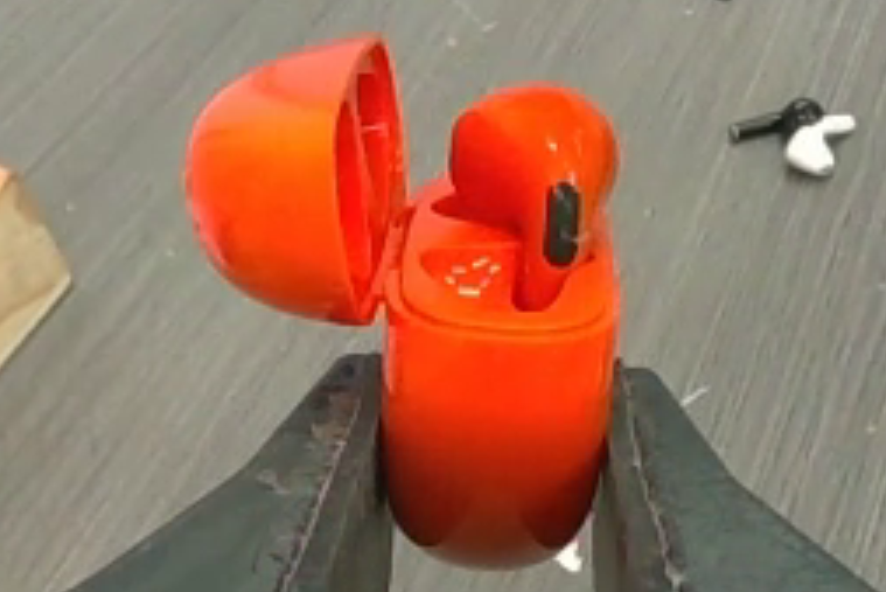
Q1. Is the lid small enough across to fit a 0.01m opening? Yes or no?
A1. No

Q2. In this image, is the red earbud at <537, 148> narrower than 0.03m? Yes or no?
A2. Yes

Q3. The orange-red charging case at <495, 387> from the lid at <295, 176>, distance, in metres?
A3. About 0.024m

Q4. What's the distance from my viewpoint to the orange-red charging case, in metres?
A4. About 0.113m

